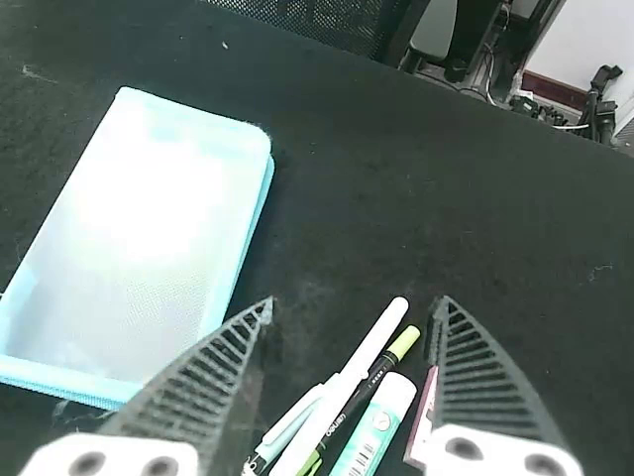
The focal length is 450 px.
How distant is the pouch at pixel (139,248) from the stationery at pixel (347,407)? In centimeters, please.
16.8 cm.
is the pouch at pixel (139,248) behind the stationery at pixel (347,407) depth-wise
Yes.
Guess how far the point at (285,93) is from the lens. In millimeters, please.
387 mm.
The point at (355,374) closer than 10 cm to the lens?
No.
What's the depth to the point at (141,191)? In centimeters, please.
31.6 cm.
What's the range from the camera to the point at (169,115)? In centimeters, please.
34.5 cm.
